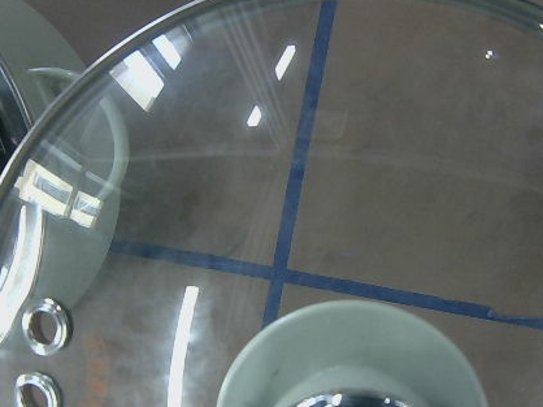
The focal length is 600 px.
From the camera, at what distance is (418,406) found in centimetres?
12.9

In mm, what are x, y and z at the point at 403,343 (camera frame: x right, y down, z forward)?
(34, 36, 150)

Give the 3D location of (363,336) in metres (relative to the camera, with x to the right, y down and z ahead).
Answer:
(0.023, 0.034, 0.151)

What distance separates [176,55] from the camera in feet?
0.655

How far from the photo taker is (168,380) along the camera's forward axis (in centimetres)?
22.4

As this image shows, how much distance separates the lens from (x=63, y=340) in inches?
8.43

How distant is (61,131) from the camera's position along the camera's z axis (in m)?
0.200

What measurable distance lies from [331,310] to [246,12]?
0.100m

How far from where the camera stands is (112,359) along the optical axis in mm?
221

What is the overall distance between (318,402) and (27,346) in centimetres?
12.3

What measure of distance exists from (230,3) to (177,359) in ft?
0.423

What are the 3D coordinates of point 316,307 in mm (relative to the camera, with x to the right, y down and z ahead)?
(12, 27, 154)

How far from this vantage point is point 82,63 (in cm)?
40.9

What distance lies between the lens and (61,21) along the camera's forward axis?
16.03 inches

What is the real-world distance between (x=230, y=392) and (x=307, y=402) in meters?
0.029

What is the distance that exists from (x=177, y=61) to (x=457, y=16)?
0.091 meters

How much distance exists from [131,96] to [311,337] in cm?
10.3

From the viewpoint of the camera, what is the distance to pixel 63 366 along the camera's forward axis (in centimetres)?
21.3
